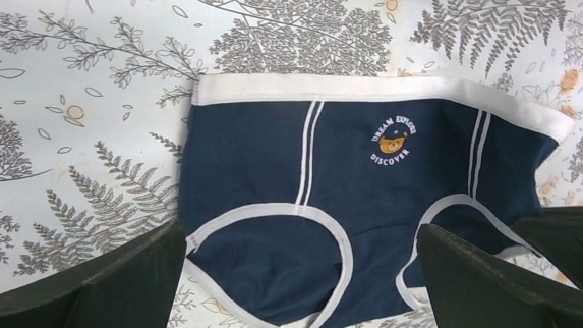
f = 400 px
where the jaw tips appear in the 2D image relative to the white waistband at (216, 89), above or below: Below.
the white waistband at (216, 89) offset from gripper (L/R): Left by 1.9 inches.
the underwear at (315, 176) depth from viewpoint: 10.8 inches.
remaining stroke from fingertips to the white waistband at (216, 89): 3.9 inches.
